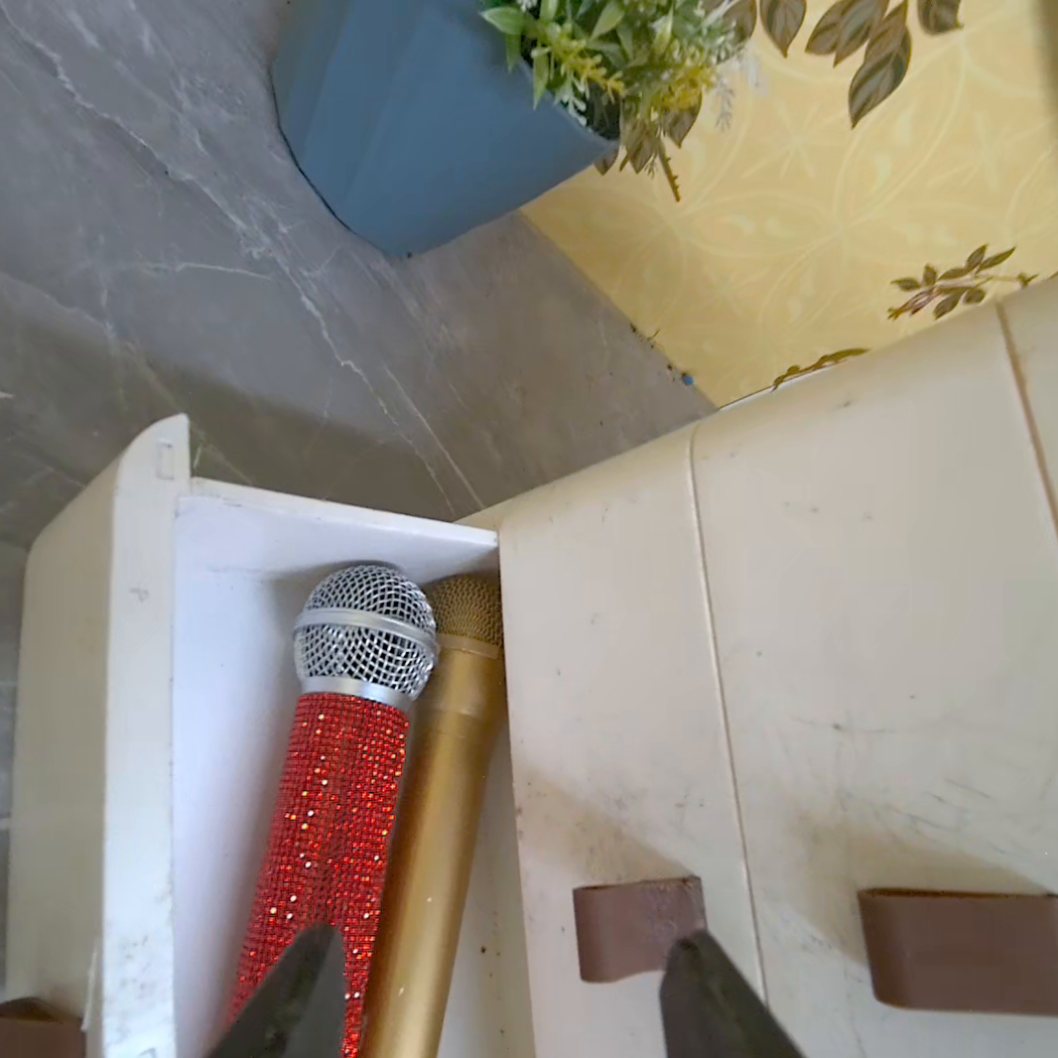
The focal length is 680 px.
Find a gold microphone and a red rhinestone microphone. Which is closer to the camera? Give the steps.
Gold microphone: at (465, 698), depth ≈ 25.4 cm
Red rhinestone microphone: at (364, 632), depth ≈ 22.5 cm
Comparison: 22.5 < 25.4
Closer: red rhinestone microphone
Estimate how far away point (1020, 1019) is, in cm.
13.6
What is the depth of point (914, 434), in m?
0.16
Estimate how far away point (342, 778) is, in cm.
21.5
